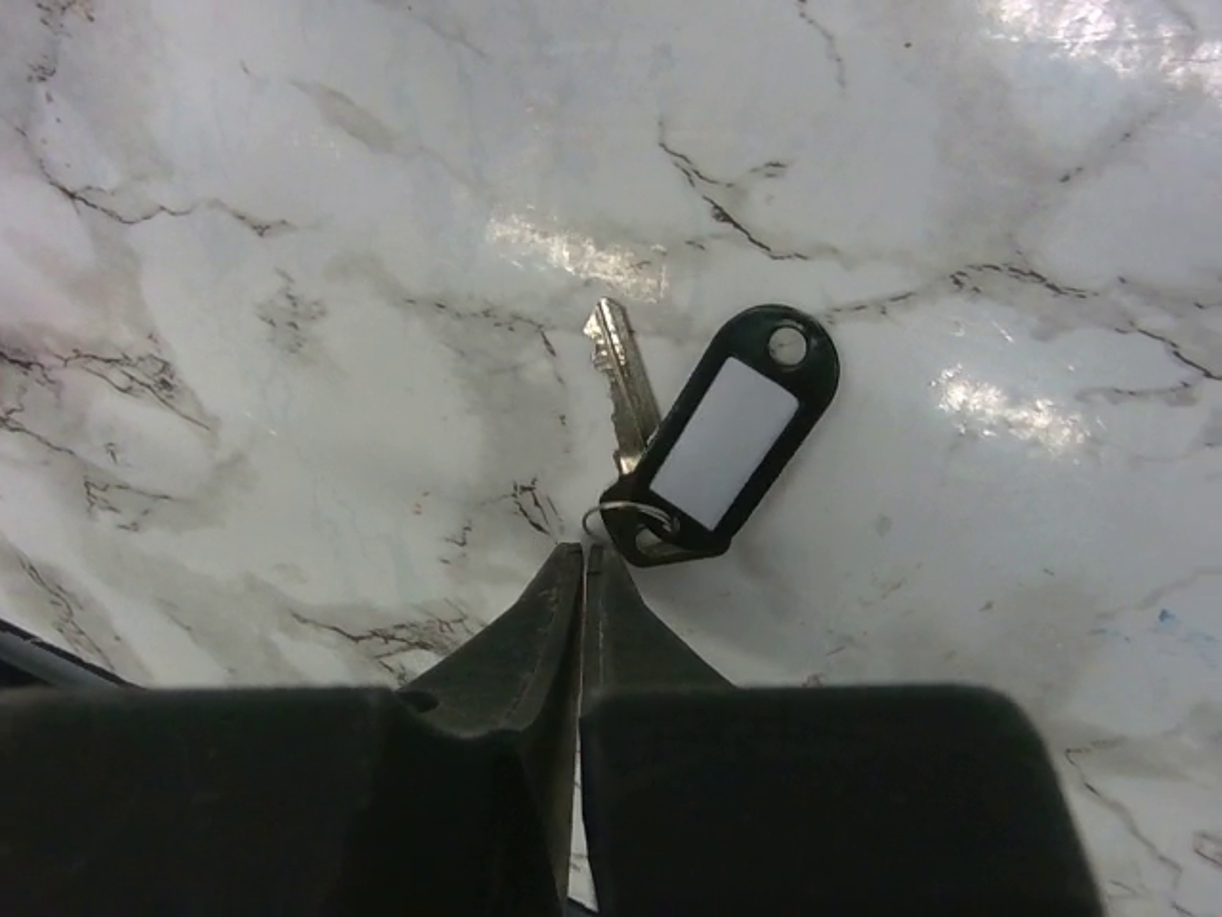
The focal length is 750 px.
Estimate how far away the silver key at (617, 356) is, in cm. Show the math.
Real span ≈ 2.9 cm
Endpoints: (603, 298), (641, 454)
Span in the image = √((641 - 603)² + (454 - 298)²) = 161 px
Distance = focal length · real span / span in the image = 750 · 2.9 / 161 = 13.5 cm
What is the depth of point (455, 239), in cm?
13.2
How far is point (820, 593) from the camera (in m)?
0.145
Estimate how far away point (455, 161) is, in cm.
12.5
